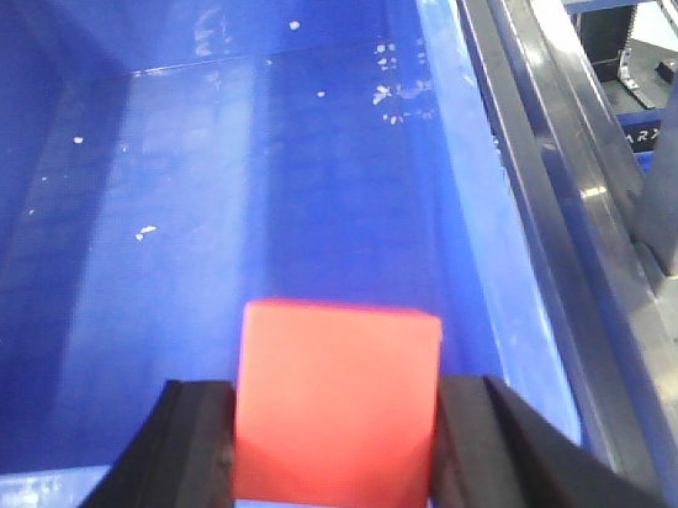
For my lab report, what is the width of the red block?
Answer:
About 3.5 cm.
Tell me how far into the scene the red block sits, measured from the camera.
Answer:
About 10.6 cm.
